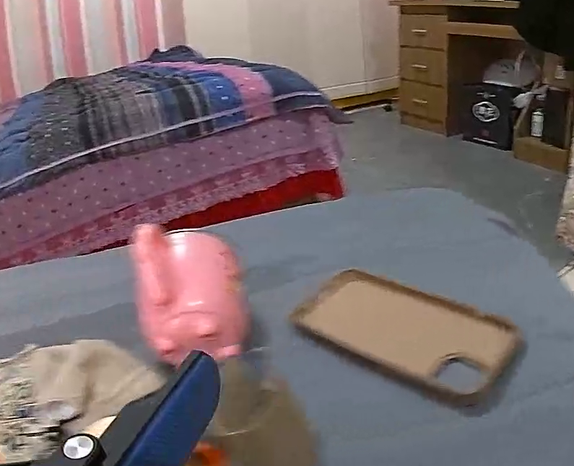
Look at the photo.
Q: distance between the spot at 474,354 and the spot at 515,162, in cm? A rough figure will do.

approximately 184 centimetres

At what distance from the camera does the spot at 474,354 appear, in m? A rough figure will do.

approximately 0.25 metres

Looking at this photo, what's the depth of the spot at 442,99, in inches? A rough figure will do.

approximately 85 inches

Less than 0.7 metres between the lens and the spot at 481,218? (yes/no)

yes

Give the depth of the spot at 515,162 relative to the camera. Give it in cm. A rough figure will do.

approximately 180 centimetres

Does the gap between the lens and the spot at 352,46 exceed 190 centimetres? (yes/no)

yes

